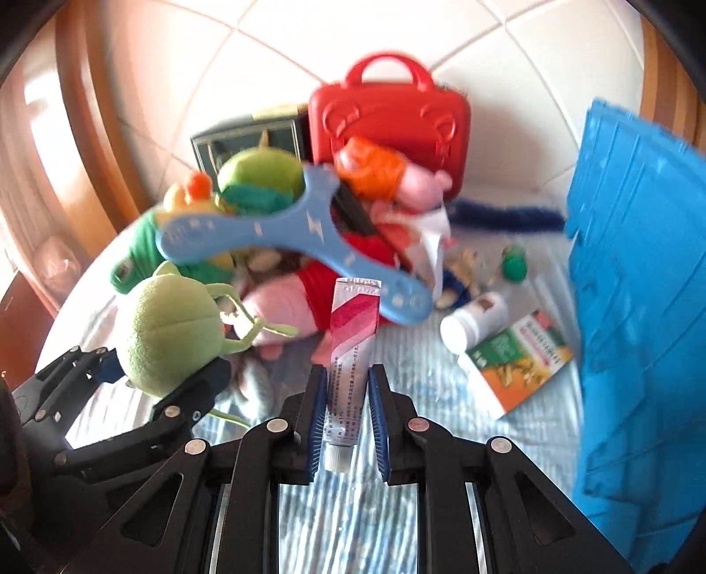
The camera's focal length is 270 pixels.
<question>Pixel 456,274 is how far from the camera?</question>
<answer>33.1 centimeters</answer>
<question>what is distance of pixel 421,136 to the camera</question>
<answer>36.2 centimeters</answer>
<question>What depth would a depth sensor at the camera report for pixel 342,524?</question>
<answer>18.0 centimeters</answer>
<question>Check: pixel 334,238 nearer than 40 centimeters to camera? Yes or no?</question>
<answer>yes</answer>
<question>Depth reading at pixel 366,326?</question>
<answer>11.8 centimeters</answer>
<question>How far does the camera sit from pixel 409,142?</question>
<answer>37.1 centimeters</answer>
<question>What's the depth to pixel 468,138?</question>
<answer>36.0 centimeters</answer>
